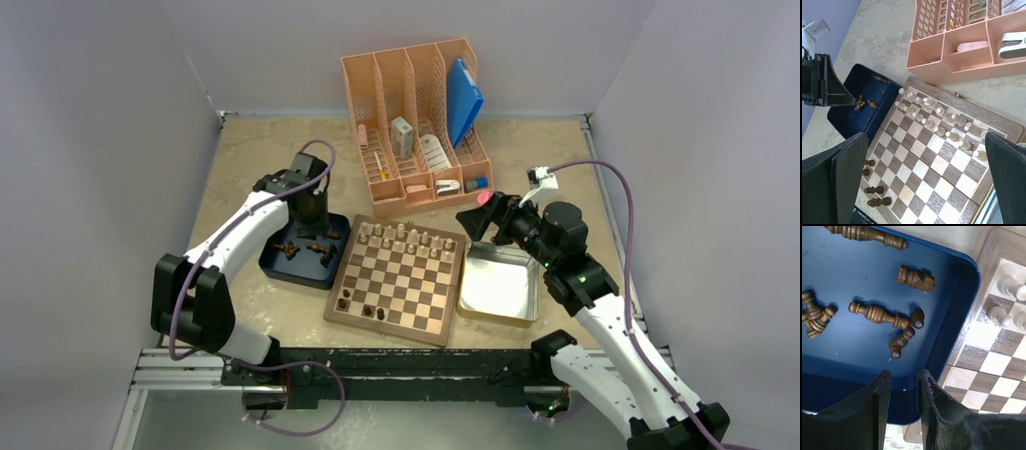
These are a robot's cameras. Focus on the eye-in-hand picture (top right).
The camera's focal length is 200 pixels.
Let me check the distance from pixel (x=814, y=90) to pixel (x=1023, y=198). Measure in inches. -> Somewhere around 15.0 in.
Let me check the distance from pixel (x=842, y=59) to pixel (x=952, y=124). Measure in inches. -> Somewhere around 21.8 in.
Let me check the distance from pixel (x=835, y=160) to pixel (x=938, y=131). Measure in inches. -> Somewhere around 11.3 in.
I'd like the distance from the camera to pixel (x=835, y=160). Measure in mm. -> 100 mm.
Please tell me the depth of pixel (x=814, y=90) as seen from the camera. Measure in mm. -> Somewhere near 380 mm.
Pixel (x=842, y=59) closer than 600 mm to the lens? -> nope
